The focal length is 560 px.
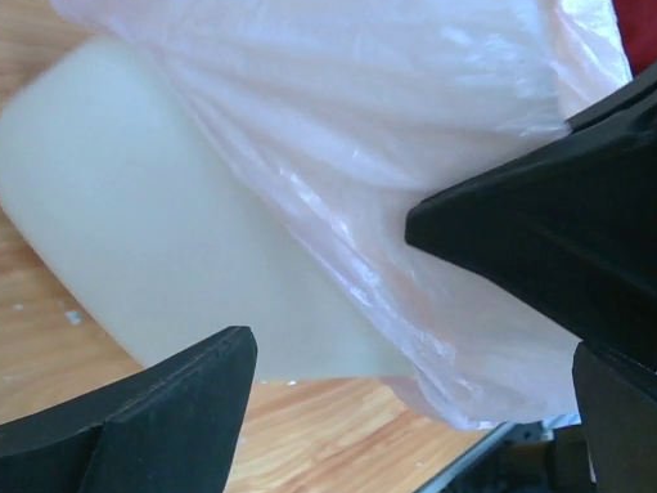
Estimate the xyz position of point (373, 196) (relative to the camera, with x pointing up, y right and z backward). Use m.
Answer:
(0.015, 0.014, -0.163)

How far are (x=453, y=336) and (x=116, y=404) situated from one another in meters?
0.11

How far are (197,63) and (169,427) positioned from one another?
114 mm

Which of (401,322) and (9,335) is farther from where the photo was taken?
(9,335)

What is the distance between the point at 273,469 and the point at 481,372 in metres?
0.28

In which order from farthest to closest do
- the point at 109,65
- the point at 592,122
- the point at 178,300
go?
1. the point at 178,300
2. the point at 109,65
3. the point at 592,122

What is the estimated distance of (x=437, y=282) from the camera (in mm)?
167

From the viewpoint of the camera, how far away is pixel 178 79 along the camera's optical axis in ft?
0.61

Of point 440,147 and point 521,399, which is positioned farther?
point 521,399

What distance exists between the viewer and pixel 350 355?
0.664 feet

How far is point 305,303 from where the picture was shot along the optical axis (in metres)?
0.20

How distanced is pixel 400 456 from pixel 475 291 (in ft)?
1.26

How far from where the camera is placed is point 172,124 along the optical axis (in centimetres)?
20.3

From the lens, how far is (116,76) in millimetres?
211

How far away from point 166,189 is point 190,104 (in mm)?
40

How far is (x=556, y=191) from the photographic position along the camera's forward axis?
127mm

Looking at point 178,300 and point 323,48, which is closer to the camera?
point 323,48

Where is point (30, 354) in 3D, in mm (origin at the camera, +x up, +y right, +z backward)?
(-62, -167, -338)

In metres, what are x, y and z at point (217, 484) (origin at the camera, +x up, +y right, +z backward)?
(-0.054, -0.025, -0.128)

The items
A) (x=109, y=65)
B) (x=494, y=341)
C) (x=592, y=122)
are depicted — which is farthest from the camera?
(x=109, y=65)

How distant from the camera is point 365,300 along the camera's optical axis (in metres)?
0.17

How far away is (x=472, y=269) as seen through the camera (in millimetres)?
156

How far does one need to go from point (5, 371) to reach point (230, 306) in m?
0.18
